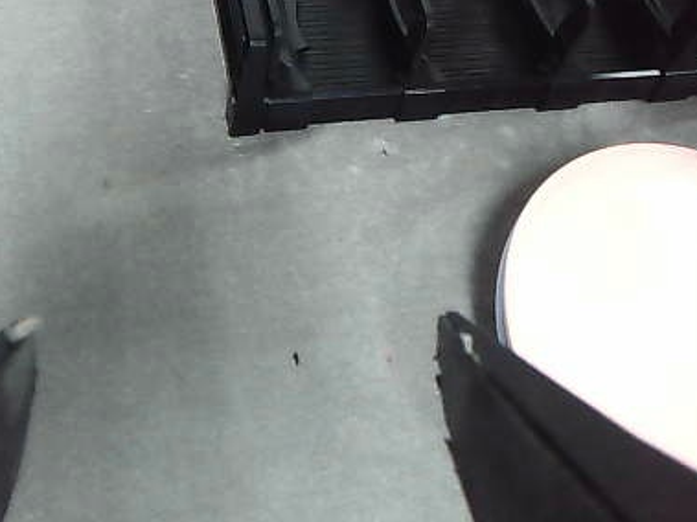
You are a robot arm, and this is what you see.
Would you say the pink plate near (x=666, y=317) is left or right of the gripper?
right
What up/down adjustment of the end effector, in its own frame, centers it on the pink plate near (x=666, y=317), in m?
0.148 down
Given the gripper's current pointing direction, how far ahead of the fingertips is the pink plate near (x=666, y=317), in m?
0.242
